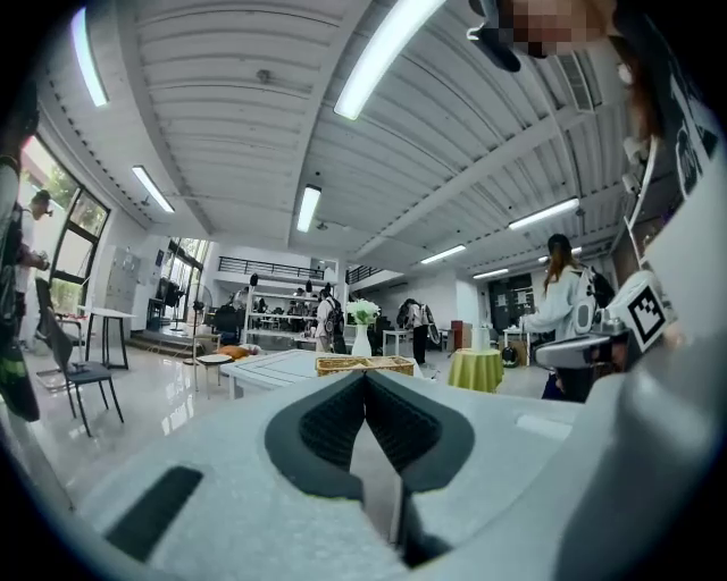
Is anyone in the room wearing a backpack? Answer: Yes, more than one person is.
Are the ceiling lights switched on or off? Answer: The ceiling lights are switched on.
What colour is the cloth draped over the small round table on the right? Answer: Yellow-green
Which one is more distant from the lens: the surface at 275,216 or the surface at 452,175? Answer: the surface at 275,216
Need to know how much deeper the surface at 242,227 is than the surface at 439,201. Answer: about 0.90 m
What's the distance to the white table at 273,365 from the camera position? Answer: about 0.67 m
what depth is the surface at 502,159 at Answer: about 1.41 m
